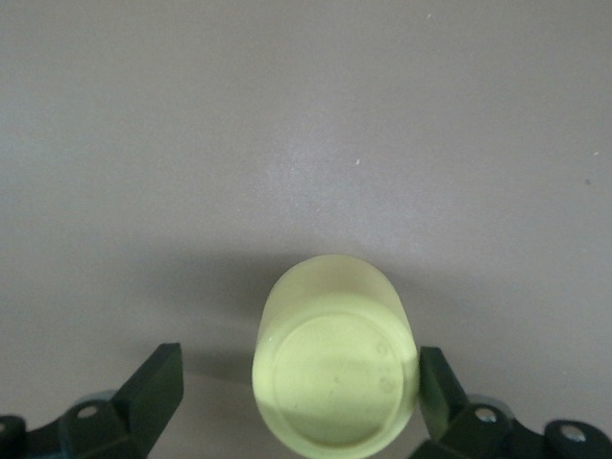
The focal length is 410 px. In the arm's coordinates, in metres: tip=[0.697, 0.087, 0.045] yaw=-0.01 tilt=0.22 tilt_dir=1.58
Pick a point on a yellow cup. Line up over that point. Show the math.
Yellow cup: pixel (335, 364)
Where the gripper would land: (304, 357)
Offset right in the image ≈ 0.012 m
Offset up in the image ≈ 0.005 m
Image right, in the arm's axes = (cos(yaw), sin(yaw)) = (cos(-0.01), sin(-0.01)) = (1.000, -0.010)
Image up, in the arm's axes = (-sin(yaw), cos(yaw)) = (0.010, 1.000)
Move = offset right × image right + offset up × image up = 0.012 × (1.000, -0.010) + 0.005 × (0.010, 1.000) = (0.012, 0.005) m
Goal = tip + move = (0.697, 0.087) + (0.012, 0.005) = (0.709, 0.092) m
Length of the move = √(0.012² + 0.005²) = 0.013 m
Already lined up (within 0.02 m)? 0.013 < 0.02, so yes
